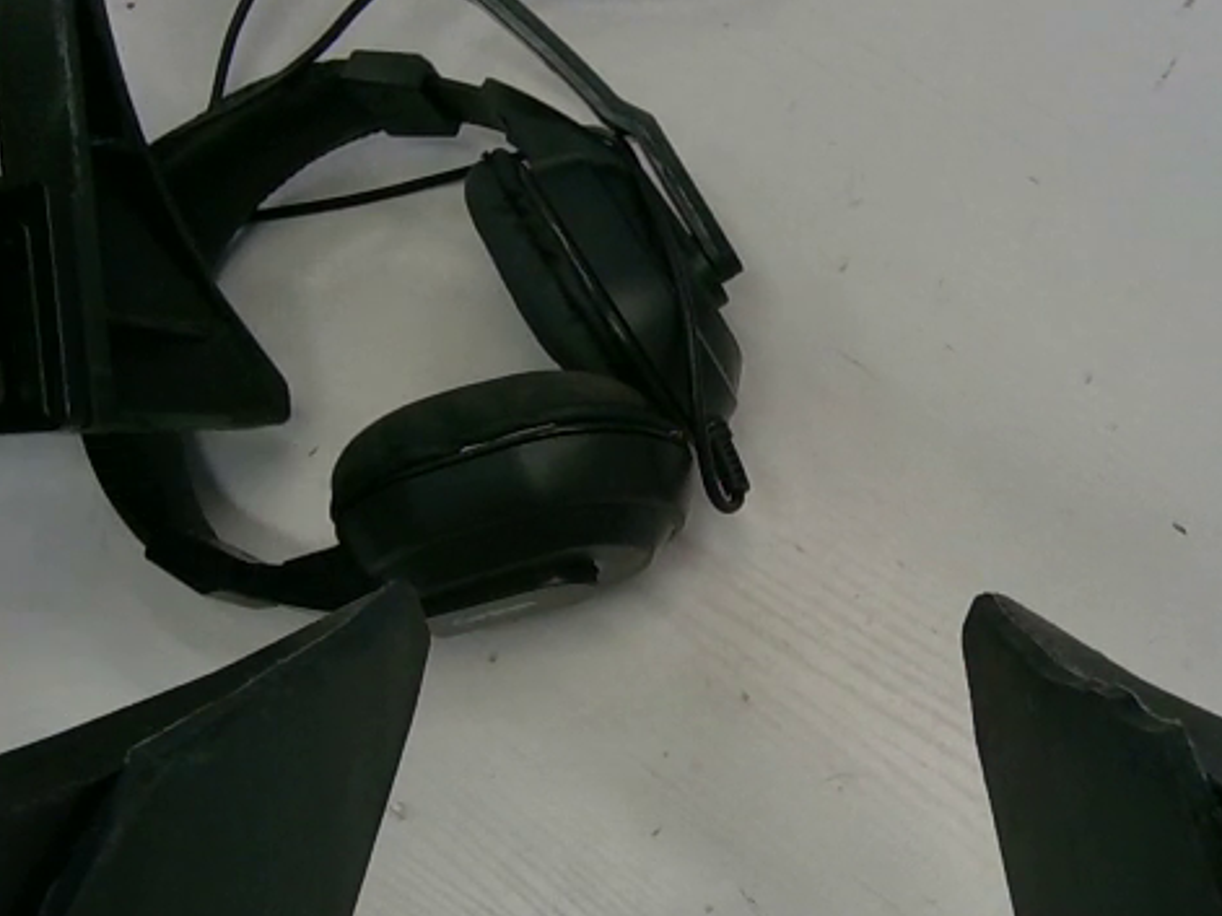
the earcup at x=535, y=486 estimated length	0.084 meters
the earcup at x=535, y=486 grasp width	0.053 meters
